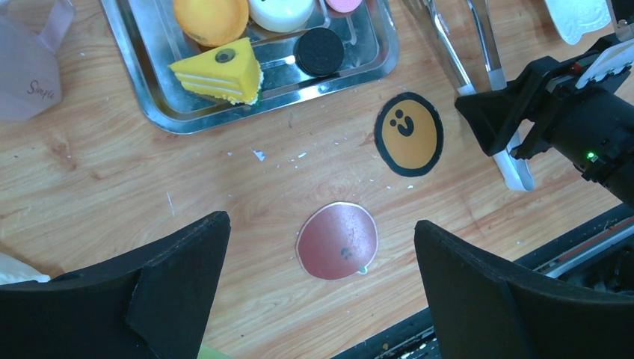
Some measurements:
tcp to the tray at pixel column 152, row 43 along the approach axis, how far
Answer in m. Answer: 0.20
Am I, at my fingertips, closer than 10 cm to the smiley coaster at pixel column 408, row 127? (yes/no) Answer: No.
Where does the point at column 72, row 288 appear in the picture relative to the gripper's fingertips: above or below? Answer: Below.
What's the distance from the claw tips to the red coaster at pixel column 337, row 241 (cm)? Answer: 19
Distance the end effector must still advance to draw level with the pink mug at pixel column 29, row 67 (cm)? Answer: 11
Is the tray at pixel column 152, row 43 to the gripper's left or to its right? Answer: left
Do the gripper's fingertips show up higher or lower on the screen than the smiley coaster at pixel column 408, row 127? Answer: Lower.
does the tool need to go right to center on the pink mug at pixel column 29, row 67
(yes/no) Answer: No.
